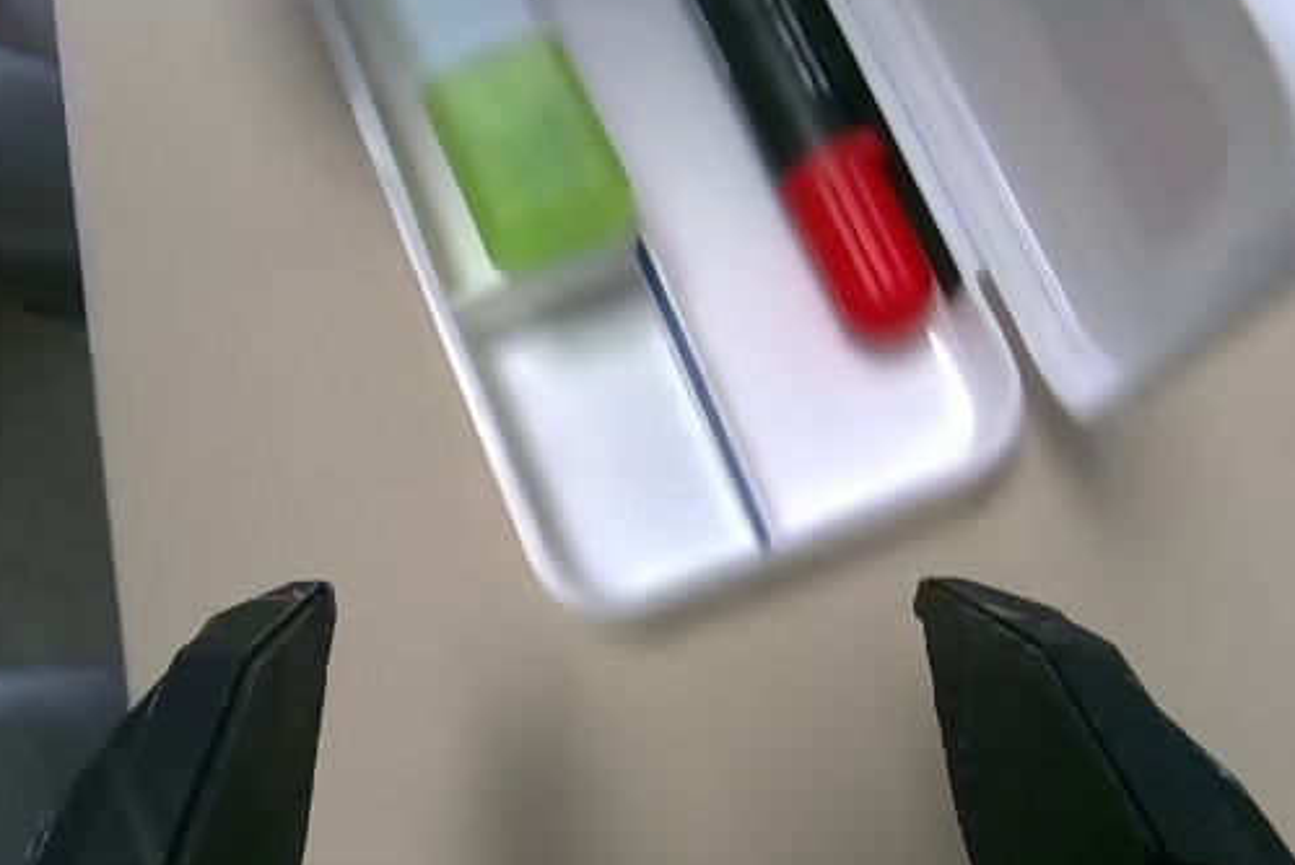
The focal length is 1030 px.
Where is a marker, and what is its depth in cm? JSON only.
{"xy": [803, 92], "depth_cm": 17.6}
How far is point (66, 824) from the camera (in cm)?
7.9
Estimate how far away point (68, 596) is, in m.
1.017
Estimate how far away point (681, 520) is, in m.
0.178
